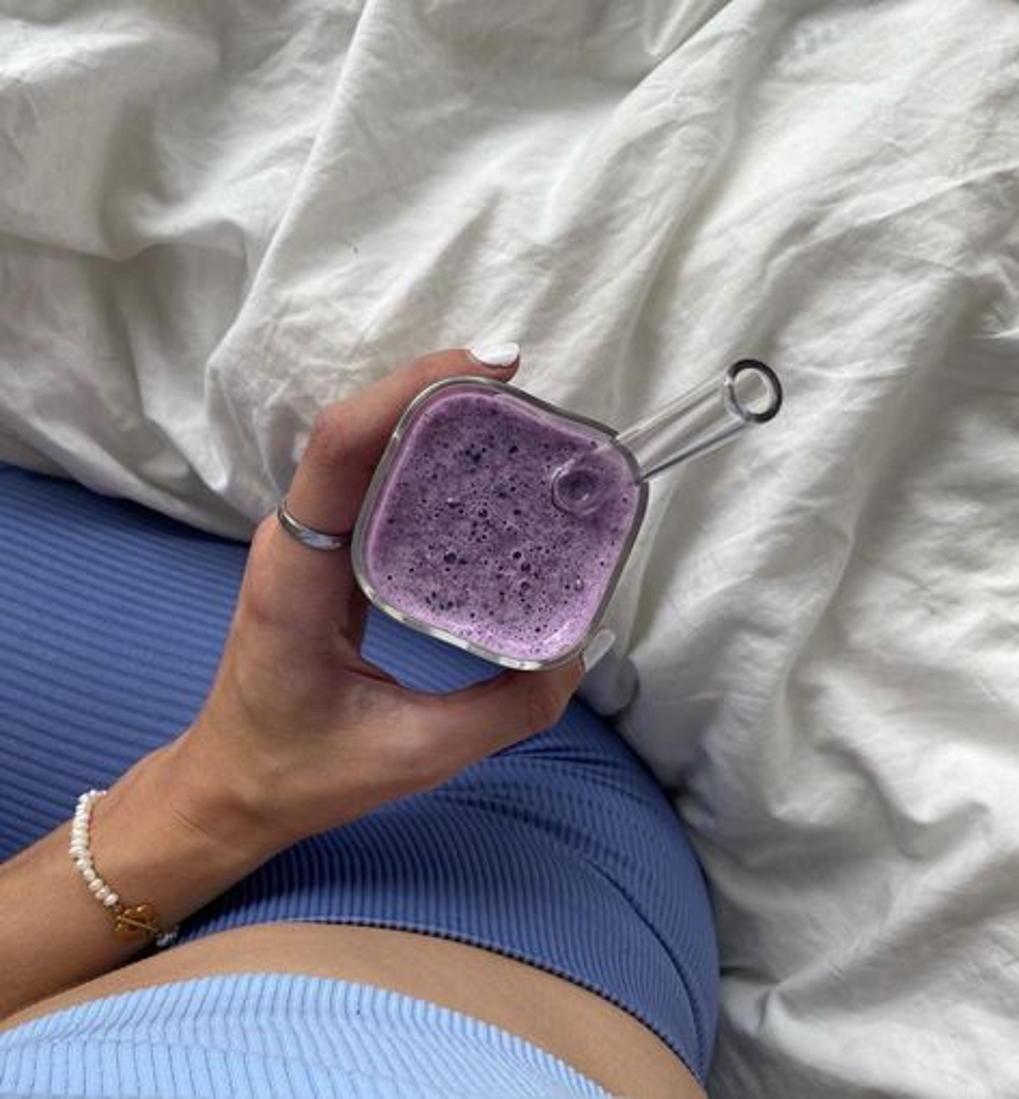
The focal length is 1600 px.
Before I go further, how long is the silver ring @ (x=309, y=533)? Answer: 2.2 centimeters
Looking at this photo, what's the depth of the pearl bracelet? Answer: 49.9 centimeters
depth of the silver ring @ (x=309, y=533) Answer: 45.4 centimeters
